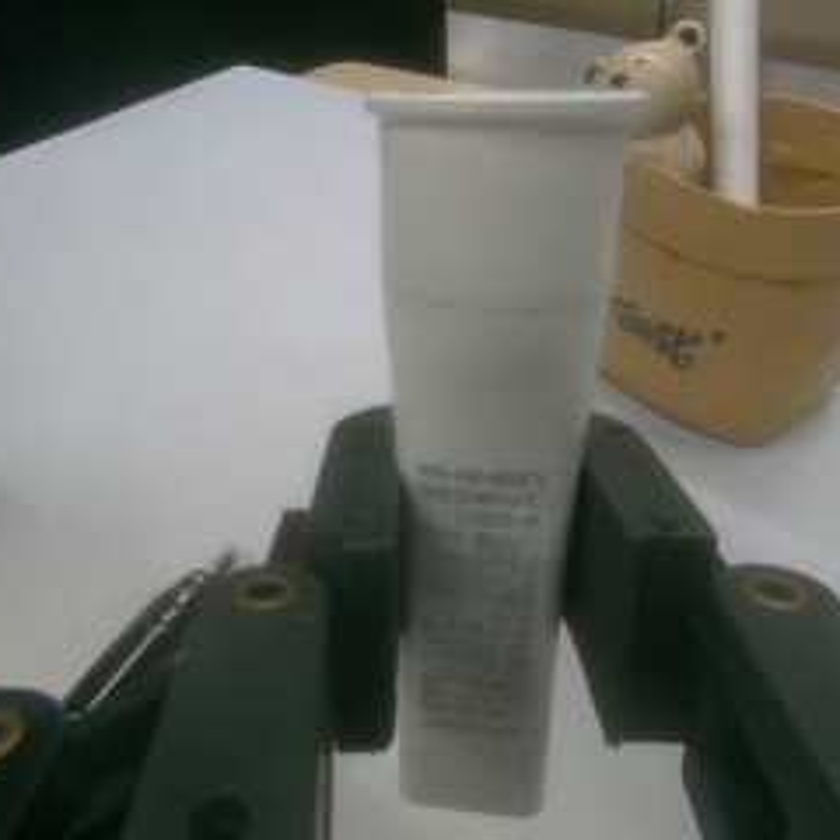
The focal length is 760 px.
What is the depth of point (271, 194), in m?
0.388
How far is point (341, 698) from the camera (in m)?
0.076
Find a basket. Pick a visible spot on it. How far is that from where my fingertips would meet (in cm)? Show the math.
Where the fingertips would meet: pixel (472, 464), depth ≈ 11.2 cm
Basket: pixel (757, 281), depth ≈ 19.0 cm
Ahead = object depth − fingertip depth = 19.0 − 11.2 = 7.8 cm
Right of the fingertips ≈ 7.8 cm
Down from the fingertips ≈ -4.1 cm
Distance = √(ahead² + right² + down²) = √(7.8² + 7.8² + (-4.1)²) = 11.8 cm
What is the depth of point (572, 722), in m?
0.169
